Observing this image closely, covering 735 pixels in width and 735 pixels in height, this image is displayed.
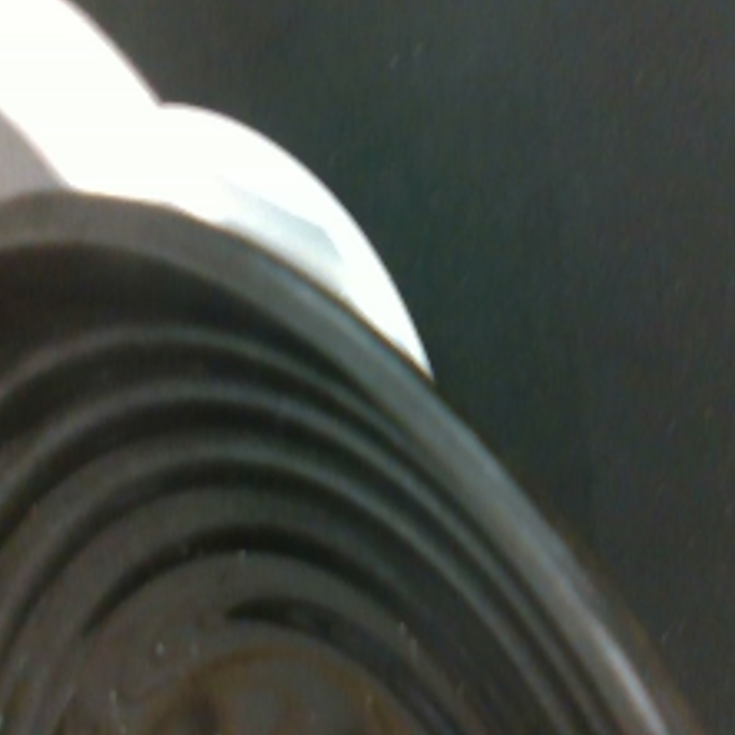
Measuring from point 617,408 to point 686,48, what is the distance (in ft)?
0.329

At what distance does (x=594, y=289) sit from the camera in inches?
13.16

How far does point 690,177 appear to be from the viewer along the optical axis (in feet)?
1.071

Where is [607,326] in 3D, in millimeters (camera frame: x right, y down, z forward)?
(98, -11, 332)

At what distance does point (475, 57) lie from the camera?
35.2 centimetres

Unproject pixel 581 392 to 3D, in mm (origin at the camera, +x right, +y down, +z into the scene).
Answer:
(88, 7, 334)

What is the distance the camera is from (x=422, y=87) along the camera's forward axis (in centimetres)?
35.8

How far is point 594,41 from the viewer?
33.8 centimetres

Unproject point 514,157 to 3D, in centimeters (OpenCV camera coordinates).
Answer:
(6.3, -6.0, 34.6)

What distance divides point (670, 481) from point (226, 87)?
22.8 cm

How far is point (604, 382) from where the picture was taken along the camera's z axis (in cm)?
33.1

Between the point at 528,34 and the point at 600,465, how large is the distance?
12.4 cm

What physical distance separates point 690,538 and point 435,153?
14.9cm

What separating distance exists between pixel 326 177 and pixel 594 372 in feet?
0.431

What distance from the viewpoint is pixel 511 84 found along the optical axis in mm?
347

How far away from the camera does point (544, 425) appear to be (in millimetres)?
338

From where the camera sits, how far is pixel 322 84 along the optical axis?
1.216 feet

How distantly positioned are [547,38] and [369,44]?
3.09 inches
